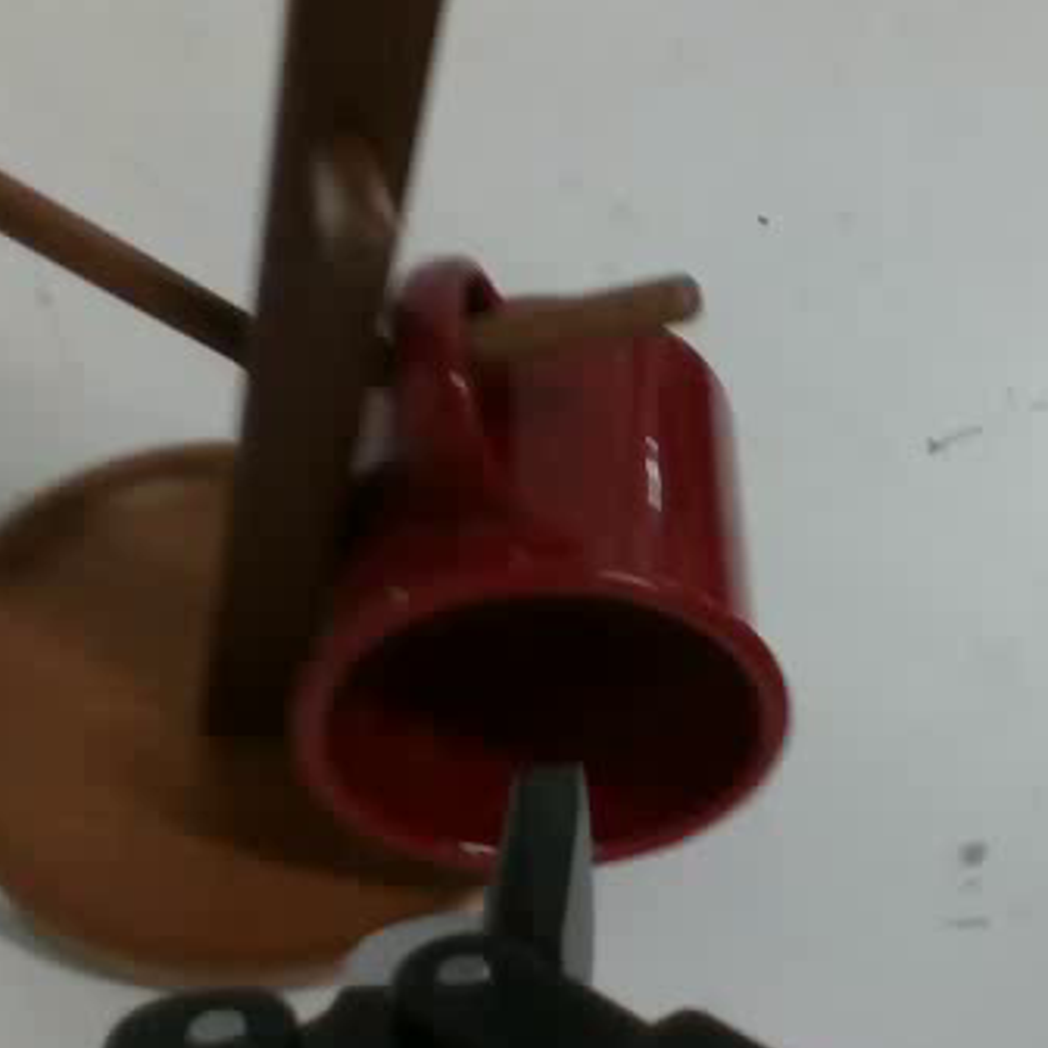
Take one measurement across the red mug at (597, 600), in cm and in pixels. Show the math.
Real size ≈ 8.4 cm
Endpoints: (349, 536), (763, 643)
Apparent size = √((763 - 349)² + (643 - 536)²) = 428 px
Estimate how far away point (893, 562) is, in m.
0.549
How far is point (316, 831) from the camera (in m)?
0.434
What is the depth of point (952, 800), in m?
0.511
